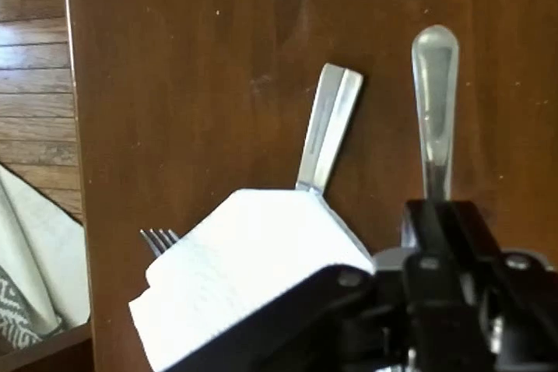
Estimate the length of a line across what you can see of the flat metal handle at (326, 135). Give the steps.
Physical span: about 5.7 cm
Opposite edges: (312, 191), (344, 68)
Span in pixels = sqrt((344 - 312)^2 + (191 - 68)^2) = 127 px
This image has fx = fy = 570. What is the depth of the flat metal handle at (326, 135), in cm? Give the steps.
Distance = focal length * physical span / span in pixels = 570 * 5.7 / 127 = 25.6 cm
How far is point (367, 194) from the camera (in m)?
0.251
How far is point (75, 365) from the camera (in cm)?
44.1
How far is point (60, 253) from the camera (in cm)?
135.6
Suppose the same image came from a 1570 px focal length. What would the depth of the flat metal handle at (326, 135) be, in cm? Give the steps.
Distance = focal length * physical span / span in pixels = 1570 * 5.7 / 127 = 70.5 cm
